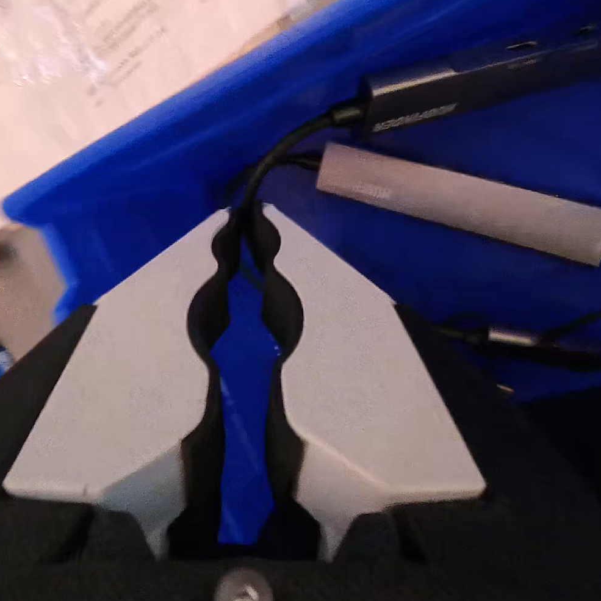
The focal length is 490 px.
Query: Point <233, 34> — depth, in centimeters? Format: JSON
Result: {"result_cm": 19.2}
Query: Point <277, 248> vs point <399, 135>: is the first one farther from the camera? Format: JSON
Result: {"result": false}
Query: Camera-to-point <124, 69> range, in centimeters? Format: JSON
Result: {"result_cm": 20.8}
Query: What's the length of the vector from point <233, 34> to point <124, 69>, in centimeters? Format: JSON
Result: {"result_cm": 5.4}
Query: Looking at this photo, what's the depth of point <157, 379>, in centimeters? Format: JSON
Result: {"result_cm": 7.8}
